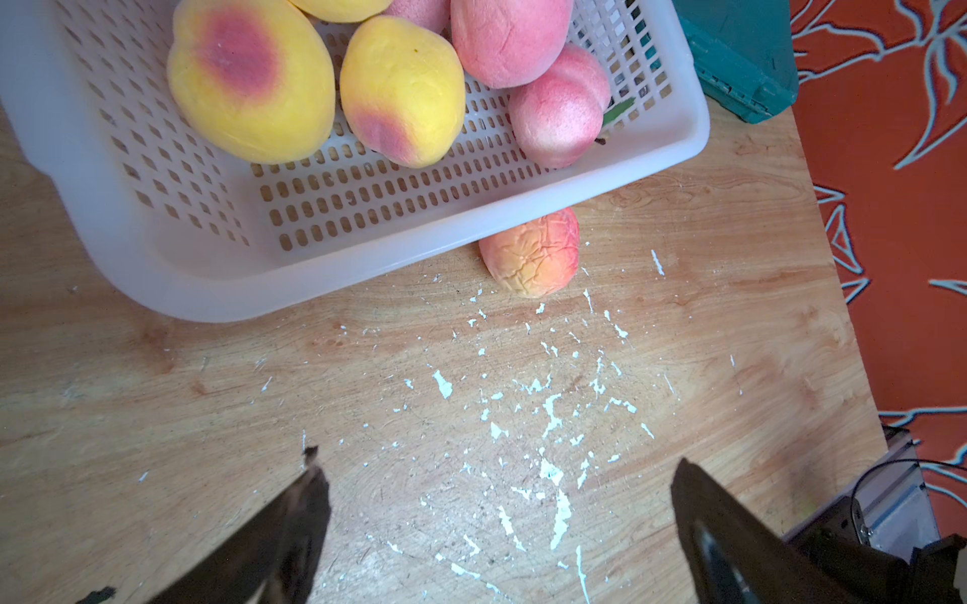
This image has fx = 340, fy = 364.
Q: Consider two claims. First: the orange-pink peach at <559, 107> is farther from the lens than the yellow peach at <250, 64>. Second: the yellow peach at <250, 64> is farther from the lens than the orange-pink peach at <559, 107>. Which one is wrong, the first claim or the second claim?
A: The second claim
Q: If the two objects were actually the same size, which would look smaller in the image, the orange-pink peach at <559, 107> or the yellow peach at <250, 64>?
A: The orange-pink peach
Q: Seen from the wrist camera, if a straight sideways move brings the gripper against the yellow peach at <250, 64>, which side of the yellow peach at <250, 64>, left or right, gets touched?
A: Right
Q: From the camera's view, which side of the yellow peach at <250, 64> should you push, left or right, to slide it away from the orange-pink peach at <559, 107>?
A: Right
